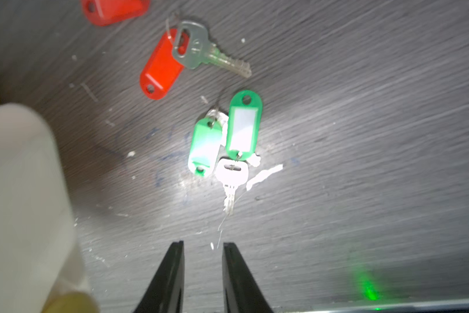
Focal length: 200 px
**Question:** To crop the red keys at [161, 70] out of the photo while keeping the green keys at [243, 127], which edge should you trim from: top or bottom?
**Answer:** top

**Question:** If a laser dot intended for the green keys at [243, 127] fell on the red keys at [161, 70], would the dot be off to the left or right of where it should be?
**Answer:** left

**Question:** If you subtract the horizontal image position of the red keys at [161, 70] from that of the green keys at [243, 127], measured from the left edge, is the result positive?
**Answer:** yes

